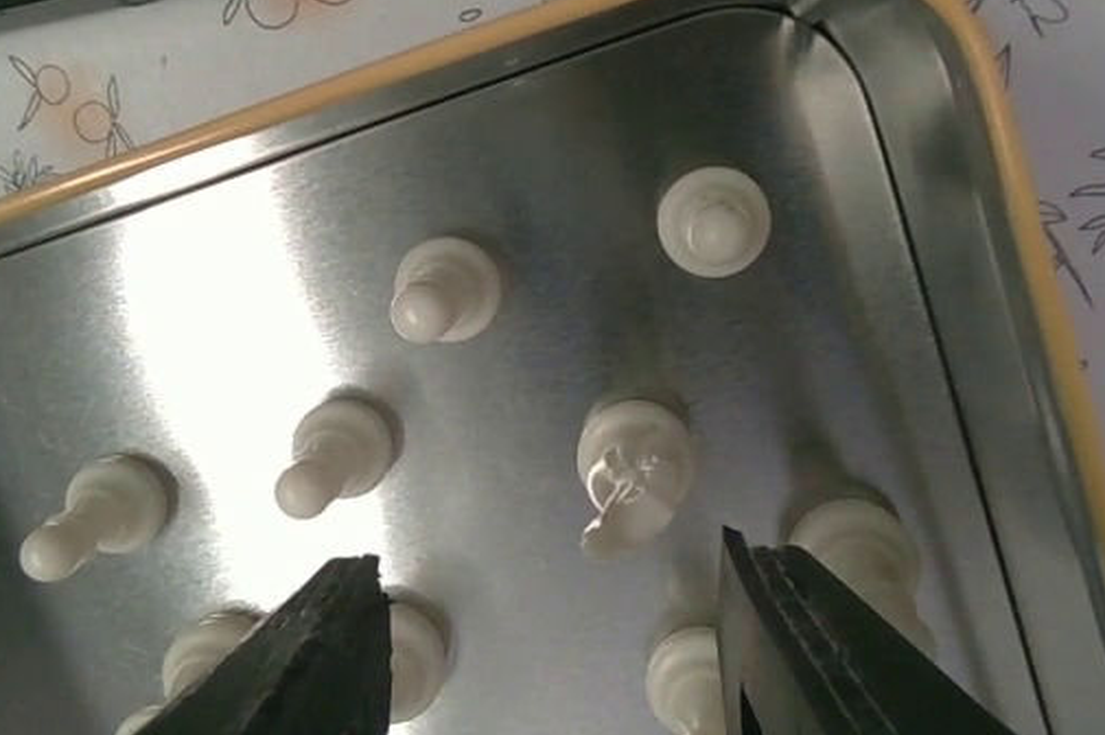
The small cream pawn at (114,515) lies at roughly 14.7 cm from the camera.
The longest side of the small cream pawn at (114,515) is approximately 2.2 cm.
